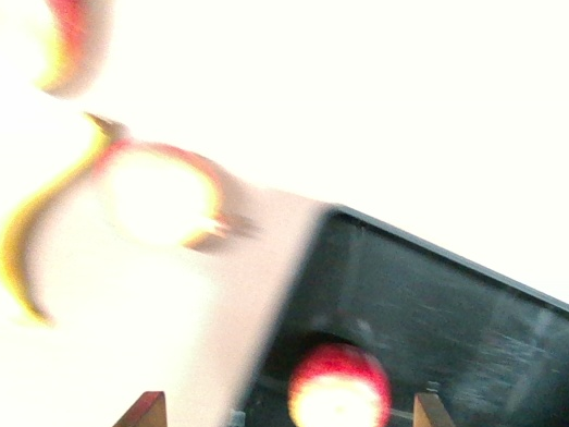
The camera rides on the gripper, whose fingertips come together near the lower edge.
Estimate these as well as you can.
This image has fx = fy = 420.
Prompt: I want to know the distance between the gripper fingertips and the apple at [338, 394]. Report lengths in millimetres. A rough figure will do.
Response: Approximately 149 millimetres.

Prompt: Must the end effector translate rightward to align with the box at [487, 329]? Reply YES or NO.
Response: YES.

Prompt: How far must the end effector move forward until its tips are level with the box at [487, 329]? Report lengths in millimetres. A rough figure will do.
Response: Approximately 195 millimetres.

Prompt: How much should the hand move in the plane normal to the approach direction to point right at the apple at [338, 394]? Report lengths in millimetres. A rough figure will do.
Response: 26 millimetres to the right / 51 millimetres down.

